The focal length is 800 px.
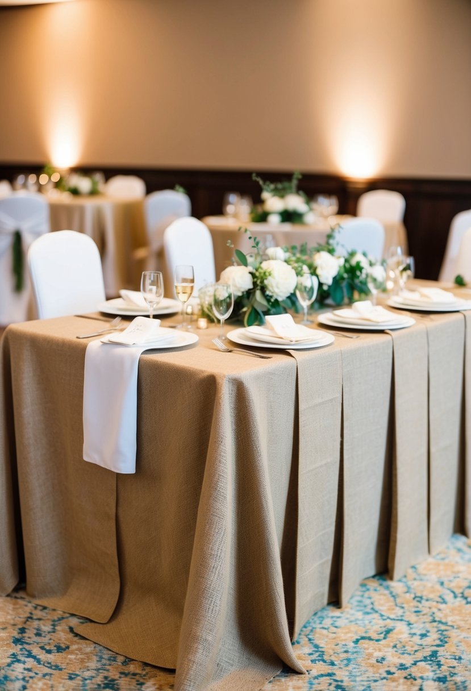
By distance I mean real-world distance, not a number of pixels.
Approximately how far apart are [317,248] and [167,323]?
65 cm

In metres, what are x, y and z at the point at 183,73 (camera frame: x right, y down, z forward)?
(-0.54, -2.85, 8.41)

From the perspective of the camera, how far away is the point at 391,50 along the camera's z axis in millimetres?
6980

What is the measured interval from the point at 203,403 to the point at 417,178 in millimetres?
5567

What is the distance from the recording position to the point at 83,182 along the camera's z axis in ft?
23.0

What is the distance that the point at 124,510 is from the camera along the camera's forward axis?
2.22 m

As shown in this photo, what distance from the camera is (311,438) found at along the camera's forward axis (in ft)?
7.15

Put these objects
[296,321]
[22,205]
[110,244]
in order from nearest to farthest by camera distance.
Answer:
1. [296,321]
2. [22,205]
3. [110,244]

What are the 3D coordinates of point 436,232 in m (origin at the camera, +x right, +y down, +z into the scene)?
(1.76, -0.99, 7.06)

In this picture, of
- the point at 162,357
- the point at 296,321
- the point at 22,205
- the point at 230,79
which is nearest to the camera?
the point at 162,357

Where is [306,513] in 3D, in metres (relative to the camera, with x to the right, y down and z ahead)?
(0.19, 0.46, 2.20)

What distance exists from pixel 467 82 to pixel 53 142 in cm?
522

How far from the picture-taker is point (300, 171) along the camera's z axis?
7828mm

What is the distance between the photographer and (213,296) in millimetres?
2258

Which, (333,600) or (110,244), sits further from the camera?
(110,244)

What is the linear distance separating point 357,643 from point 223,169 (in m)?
6.71

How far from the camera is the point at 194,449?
6.49 feet

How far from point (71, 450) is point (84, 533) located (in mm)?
251

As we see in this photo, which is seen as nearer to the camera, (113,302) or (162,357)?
(162,357)

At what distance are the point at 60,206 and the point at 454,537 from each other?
462 cm

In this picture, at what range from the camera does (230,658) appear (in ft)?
6.57

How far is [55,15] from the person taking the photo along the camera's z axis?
9445 millimetres

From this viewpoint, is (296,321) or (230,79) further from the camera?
(230,79)
